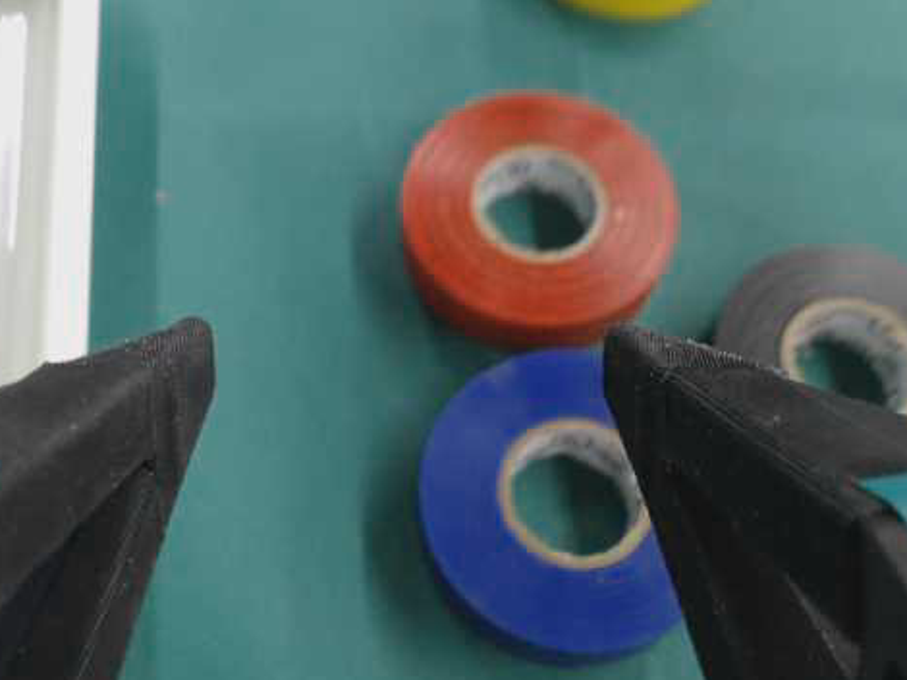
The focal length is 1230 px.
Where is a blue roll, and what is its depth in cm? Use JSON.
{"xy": [564, 605], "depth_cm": 28.2}
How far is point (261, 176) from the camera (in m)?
0.356
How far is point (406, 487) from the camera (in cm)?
31.3
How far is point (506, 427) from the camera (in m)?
0.303
